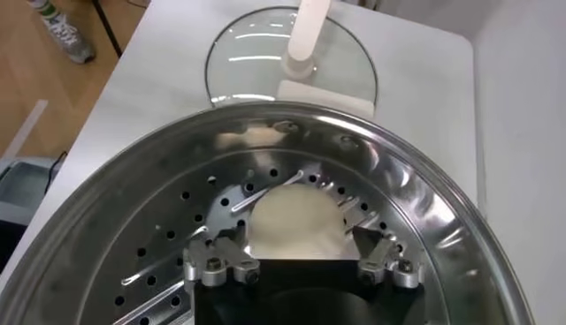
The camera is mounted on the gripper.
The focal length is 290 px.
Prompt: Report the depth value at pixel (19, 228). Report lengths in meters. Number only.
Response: 0.740

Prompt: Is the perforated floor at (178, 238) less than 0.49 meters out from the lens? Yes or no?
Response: Yes

